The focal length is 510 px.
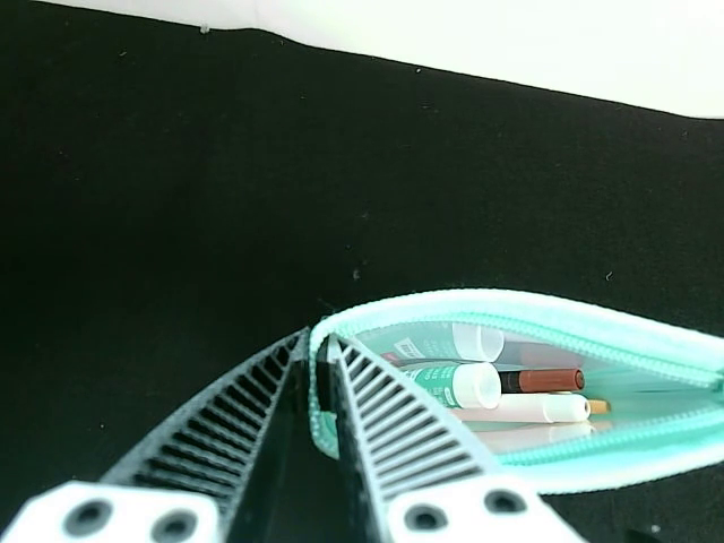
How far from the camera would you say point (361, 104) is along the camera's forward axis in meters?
0.28

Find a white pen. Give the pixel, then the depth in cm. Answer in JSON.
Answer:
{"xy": [523, 408], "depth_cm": 16.8}

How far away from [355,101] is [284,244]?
0.289 feet

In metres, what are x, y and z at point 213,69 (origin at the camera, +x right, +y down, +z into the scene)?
(-0.072, -0.103, 0.274)

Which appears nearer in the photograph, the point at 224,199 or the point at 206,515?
the point at 206,515

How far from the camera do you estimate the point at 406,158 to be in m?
0.28

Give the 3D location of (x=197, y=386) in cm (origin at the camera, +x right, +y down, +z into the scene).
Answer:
(-7.3, 5.9, 24.9)

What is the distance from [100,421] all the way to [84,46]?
19.0 centimetres

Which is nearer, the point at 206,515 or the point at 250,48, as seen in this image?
the point at 206,515

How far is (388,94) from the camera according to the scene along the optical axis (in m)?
0.28

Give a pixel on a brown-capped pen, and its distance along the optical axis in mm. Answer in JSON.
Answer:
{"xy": [543, 379], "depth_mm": 172}

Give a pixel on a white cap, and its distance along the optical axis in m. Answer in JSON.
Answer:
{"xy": [480, 386], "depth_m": 0.167}

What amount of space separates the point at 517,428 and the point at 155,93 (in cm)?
23.4

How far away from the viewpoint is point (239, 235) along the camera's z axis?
10.37 inches

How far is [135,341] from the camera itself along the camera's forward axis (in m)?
0.25

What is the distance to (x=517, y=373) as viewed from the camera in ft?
0.57

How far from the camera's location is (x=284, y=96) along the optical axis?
0.28m

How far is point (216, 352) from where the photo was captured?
0.828ft

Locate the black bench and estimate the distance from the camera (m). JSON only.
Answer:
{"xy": [227, 170], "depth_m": 0.268}

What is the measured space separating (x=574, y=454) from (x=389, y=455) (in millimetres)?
86

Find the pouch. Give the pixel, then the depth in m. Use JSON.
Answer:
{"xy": [634, 328], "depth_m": 0.146}

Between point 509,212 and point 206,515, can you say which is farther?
point 509,212
